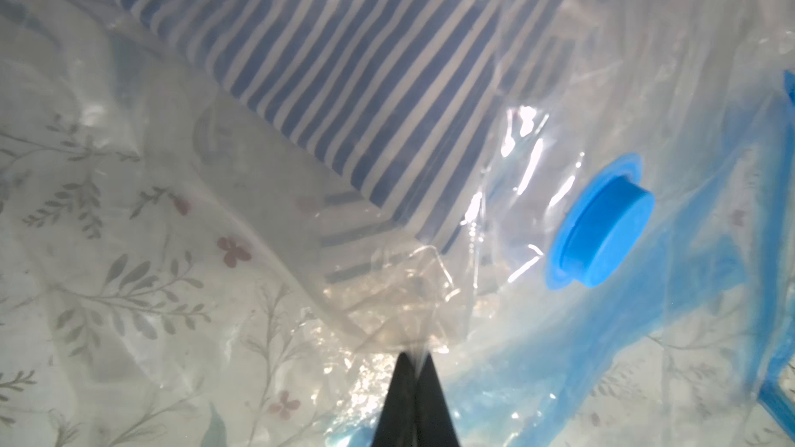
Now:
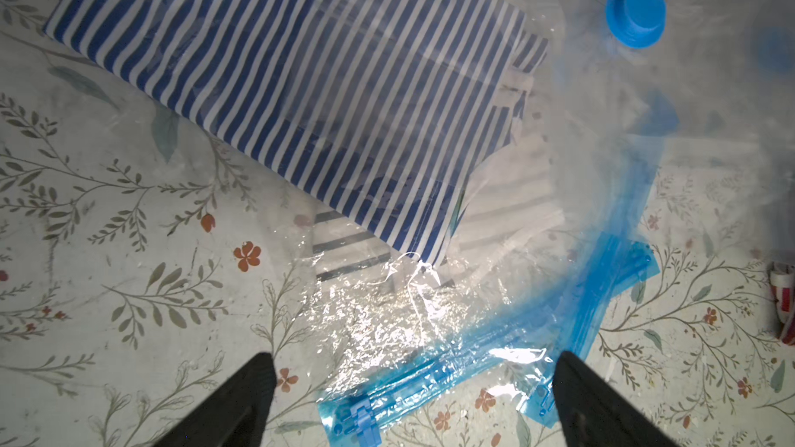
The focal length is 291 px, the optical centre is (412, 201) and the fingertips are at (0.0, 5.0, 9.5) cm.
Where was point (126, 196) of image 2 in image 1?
[73, 164]
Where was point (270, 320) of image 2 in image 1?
[265, 331]
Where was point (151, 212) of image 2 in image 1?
[108, 187]
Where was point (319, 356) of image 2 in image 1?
[327, 376]
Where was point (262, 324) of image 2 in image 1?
[255, 335]
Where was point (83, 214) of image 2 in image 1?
[14, 187]
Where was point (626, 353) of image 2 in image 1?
[697, 375]
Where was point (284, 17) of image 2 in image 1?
out of view
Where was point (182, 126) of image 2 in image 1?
[147, 69]
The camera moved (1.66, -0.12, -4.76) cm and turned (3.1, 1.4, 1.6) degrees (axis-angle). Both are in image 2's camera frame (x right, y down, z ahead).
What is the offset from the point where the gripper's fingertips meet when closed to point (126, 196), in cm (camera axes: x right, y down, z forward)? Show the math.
Match in image 1: (73, 164)
Lens distortion: small
With the camera's turn undone = (73, 164) rotated by (-3.1, -1.4, -1.6) degrees = (57, 189)
Shift in x = 57 - 126 = -69 px
Pixels from centre = 57 - 412 = -355 px
Depth = (focal length * move right - pixels from centre * move ahead) / shift = (291 * 1.66 - (-355) * (-4.76)) / (-69) = (483.06 - 1689.8) / (-69) = -1206.74 / (-69) = 17.5 cm
Right of the camera = (x - centre x) * depth / focal length = (126 - 412) * 17.5 / 291 = -17.2 cm
Down from the camera = (y - centre y) * depth / focal length = (196 - 201) * 17.5 / 291 = -0.3 cm
From the fingertips = (right, down, depth) - fingertips = (-17.2, -0.3, 17.5) - (0.0, 5.0, 9.5) = (-17.2, -5.3, 8.0) cm
Between the fingers? no
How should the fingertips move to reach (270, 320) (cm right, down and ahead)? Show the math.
Match in image 1: (265, 331)
Lens distortion: small
With the camera's turn undone = (265, 331) rotated by (-3.1, -1.4, -1.6) degrees = (256, 357)
Shift in y = 357 - 320 = 37 px
Pixels from centre = 357 - 201 = 156 px
Depth = (focal length * move down - pixels from centre * move ahead) / shift = (291 * (-0.12) - 156 * (-4.76)) / 37 = (-34.92 - (-742.56)) / 37 = 707.64 / 37 = 19.1 cm
Right of the camera ~ -9.3 cm
Down from the camera ~ 7.3 cm
From the fingertips = (right, down, depth) - fingertips = (-9.3, 7.3, 19.1) - (0.0, 5.0, 9.5) = (-9.3, 2.3, 9.6) cm
Between the fingers? no
